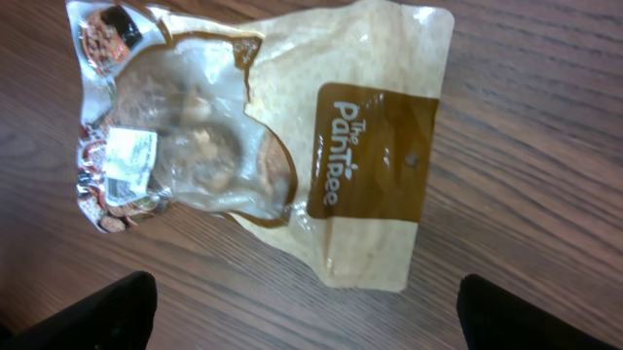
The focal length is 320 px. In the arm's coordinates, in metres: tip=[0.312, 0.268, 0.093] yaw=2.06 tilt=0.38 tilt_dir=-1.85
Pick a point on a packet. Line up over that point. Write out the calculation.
Packet: at (325, 171)
Going straight down, the gripper lands at: (349, 217)
Error right in the image ≈ -0.013 m
Error up in the image ≈ 0.024 m
Image right, in the arm's axes = (cos(yaw), sin(yaw)) = (cos(2.06), sin(2.06)) = (-0.470, 0.883)
Image up, in the arm's axes = (-sin(yaw), cos(yaw)) = (-0.883, -0.470)
Move = error right * image right + error up * image up = -0.013 * (-0.470, 0.883) + 0.024 * (-0.883, -0.470) = (-0.015, -0.023) m
New position = tip + move = (0.312, 0.268) + (-0.015, -0.023) = (0.297, 0.245) m
Distance to move = sqrt((-0.015)^2 + (-0.023)^2) = 0.027 m
Lined up to begin with (within 0.02 m)? 0.027 >= 0.02, so no
